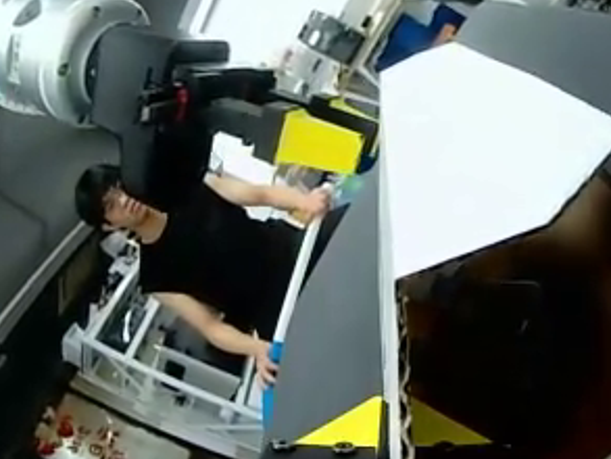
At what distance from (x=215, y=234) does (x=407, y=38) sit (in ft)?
11.574

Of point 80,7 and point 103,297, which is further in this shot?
point 103,297

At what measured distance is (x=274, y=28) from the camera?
14.733 feet

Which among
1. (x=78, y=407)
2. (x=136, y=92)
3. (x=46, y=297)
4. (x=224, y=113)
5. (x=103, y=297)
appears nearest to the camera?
(x=224, y=113)

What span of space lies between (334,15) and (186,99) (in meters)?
4.652

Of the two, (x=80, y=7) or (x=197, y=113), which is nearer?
(x=197, y=113)

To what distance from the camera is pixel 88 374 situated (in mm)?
3004

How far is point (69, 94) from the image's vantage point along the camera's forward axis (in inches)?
10.10

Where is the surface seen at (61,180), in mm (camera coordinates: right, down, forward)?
(-2533, -501, 4014)

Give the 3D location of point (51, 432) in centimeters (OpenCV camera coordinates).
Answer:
(-200.1, 145.5, 266.3)

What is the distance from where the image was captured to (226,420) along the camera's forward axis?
3044 millimetres

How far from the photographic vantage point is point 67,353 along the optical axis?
9.651ft

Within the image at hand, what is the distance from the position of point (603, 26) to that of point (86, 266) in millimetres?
5075

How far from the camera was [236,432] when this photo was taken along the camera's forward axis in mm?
3068

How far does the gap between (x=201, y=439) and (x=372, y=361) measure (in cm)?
323.9

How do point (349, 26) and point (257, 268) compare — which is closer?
point (257, 268)

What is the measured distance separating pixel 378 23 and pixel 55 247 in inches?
149.39

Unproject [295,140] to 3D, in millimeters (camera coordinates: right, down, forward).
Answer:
(-5, -40, 196)

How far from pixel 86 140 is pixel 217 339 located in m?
4.057

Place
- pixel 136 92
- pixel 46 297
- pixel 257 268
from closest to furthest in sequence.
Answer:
pixel 136 92
pixel 257 268
pixel 46 297

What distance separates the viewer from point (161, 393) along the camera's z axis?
3.176m

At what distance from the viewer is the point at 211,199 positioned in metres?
1.411

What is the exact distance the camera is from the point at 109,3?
0.827 ft
